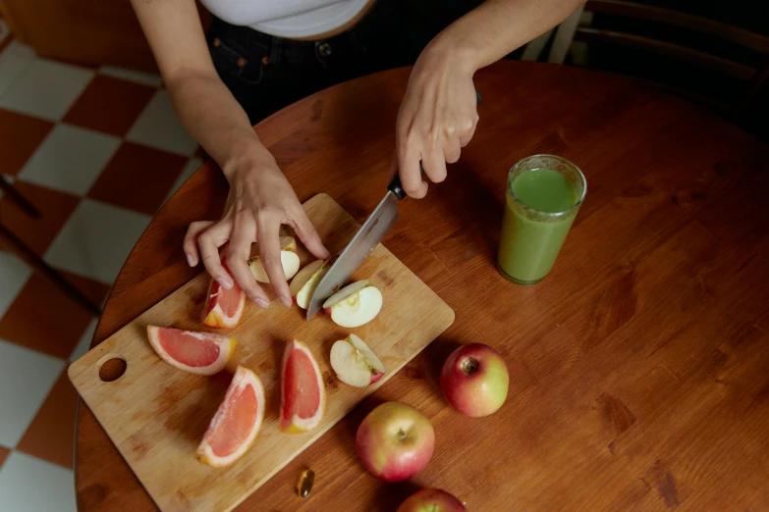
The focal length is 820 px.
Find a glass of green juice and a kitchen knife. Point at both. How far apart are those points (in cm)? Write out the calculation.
Glass of green juice: at (537, 216), depth: about 77.1 cm
Kitchen knife: at (360, 244), depth: about 84.4 cm
Offset across the image: about 17.1 cm
Depth offset = 84.4 - 77.1 = 7.3 cm
Straight-line distance = sqrt(offset across the image^2 + depth offset^2) = sqrt(17.1^2 + 7.3^2) = 18.6 cm
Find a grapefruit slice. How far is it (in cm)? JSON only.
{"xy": [234, 421], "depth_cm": 76.1}
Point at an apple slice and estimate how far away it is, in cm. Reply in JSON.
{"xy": [356, 362], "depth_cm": 79.5}
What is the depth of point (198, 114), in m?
0.968
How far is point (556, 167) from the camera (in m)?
0.818
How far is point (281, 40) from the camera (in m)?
1.103
